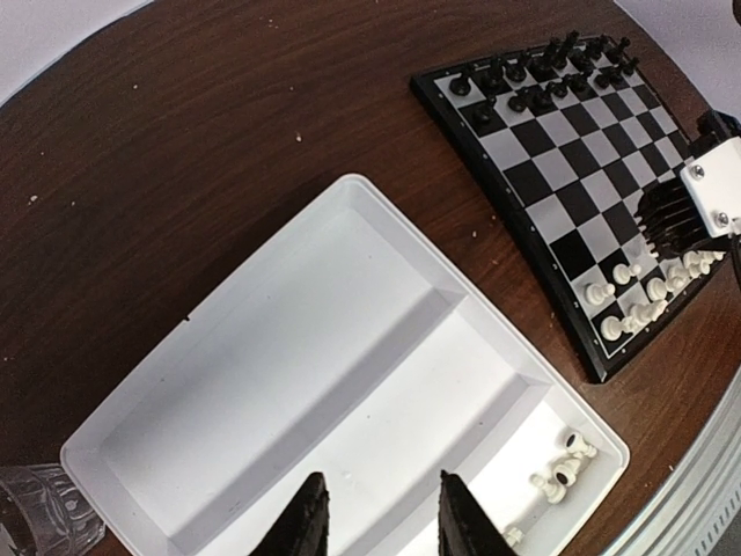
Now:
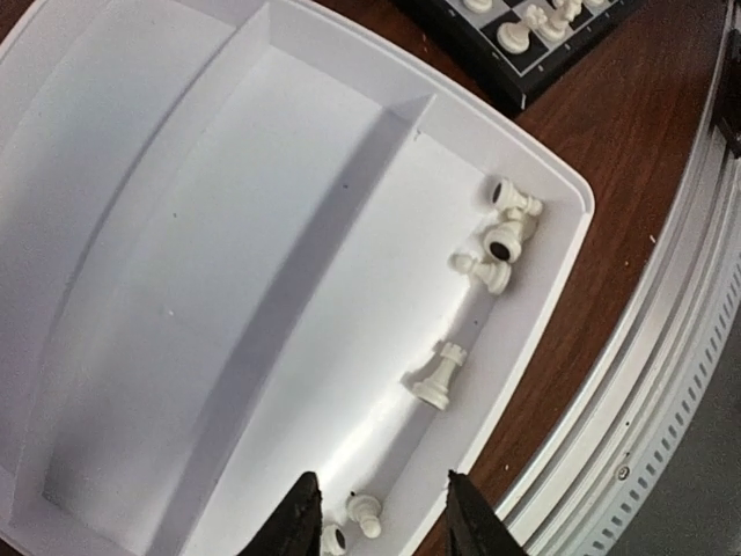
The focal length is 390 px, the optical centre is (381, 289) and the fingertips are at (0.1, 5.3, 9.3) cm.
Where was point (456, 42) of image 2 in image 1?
[572, 326]
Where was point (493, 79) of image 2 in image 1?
[590, 358]
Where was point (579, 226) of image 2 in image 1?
[615, 474]
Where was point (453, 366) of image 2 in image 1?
[514, 541]
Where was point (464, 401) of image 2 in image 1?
out of view
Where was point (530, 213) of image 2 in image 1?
[588, 456]
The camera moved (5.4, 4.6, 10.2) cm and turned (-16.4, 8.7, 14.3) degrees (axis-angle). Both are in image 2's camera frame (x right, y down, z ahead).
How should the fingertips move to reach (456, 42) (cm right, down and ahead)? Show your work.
In image 1: (572, 326)
Lens distortion: too large to triangulate
Depth by eye ~ 16.6 cm
Right of the camera ~ 3.8 cm
Down from the camera ~ -12.3 cm
From the fingertips = (right, down, depth) - fingertips = (3.8, -12.3, 16.6) - (0.1, 5.3, 9.3) = (3.7, -17.6, 7.3) cm
Between the fingers? no
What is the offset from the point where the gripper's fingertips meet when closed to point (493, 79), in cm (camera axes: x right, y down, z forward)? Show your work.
In image 1: (590, 358)
Lens distortion: too large to triangulate
Depth by eye ~ 17.0 cm
Right of the camera ~ 5.6 cm
Down from the camera ~ -10.4 cm
From the fingertips = (right, down, depth) - fingertips = (5.6, -10.4, 17.0) - (0.1, 5.3, 9.3) = (5.5, -15.7, 7.7) cm
Between the fingers? no
